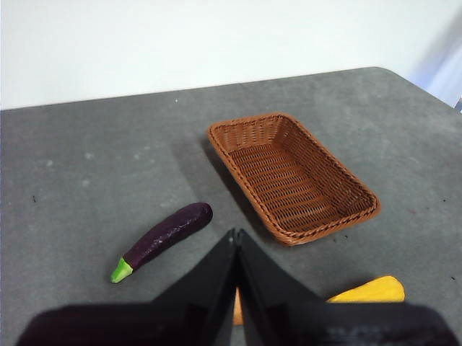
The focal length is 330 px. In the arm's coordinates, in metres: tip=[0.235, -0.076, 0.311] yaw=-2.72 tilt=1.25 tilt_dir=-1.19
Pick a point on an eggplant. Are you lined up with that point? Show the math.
Eggplant: at (160, 233)
Spot straight below the gripper: below the picture
Offset right in the picture ≈ -0.077 m
Offset up in the picture ≈ 0.215 m
Picture right, in the arm's axes = (cos(yaw), sin(yaw)) = (cos(-2.72), sin(-2.72)) = (-0.912, -0.409)
Picture up, in the arm's axes = (-sin(yaw), cos(yaw)) = (0.409, -0.912)
Move = offset right × picture right + offset up × picture up = -0.077 × (-0.912, -0.409) + 0.215 × (0.409, -0.912) = (0.158, -0.165) m
Target = tip + move = (0.235, -0.076) + (0.158, -0.165) = (0.393, -0.241) m
Distance to move = √(0.158² + (-0.165)²) = 0.228 m
Lined up (within 0.02 m)? 0.228 ≥ 0.02, so no
